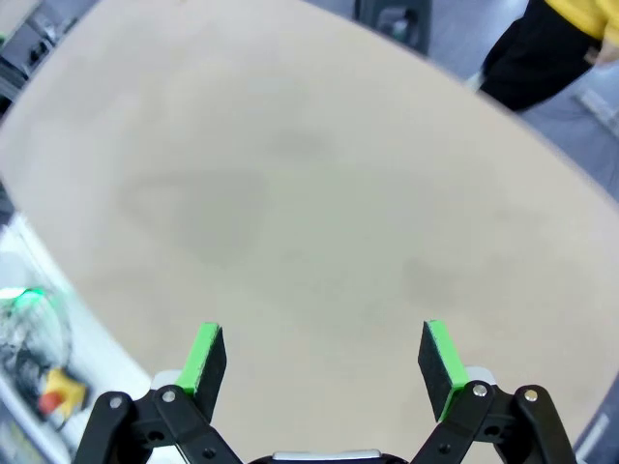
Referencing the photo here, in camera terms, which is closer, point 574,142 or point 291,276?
point 291,276

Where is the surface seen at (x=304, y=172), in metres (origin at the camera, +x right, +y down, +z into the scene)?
(-0.009, -0.082, 0.435)

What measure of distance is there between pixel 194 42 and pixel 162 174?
0.24 metres

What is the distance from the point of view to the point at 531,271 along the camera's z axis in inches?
15.00

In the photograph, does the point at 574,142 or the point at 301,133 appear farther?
the point at 574,142

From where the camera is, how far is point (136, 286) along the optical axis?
43.7cm

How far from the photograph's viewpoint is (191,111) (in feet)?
1.55

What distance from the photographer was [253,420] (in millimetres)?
389

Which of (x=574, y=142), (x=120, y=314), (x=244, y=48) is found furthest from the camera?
(x=574, y=142)

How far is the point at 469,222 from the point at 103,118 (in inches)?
22.84

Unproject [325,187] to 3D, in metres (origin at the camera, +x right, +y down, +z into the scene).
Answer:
(0.018, -0.063, 0.429)

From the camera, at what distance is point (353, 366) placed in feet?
1.27

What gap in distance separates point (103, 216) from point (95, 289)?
110 millimetres

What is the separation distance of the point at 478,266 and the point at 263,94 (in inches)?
14.39

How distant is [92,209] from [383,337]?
457 mm

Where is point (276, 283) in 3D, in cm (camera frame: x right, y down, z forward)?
(-4.2, 5.4, 41.6)

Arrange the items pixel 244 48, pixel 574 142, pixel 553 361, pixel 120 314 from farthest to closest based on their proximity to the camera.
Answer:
pixel 574 142, pixel 244 48, pixel 120 314, pixel 553 361

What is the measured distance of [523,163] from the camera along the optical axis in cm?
40.7

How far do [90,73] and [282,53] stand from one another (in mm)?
382

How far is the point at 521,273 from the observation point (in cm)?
38.2

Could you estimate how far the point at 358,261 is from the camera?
16.10 inches

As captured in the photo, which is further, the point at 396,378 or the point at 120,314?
the point at 120,314

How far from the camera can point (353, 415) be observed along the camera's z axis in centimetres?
37.7
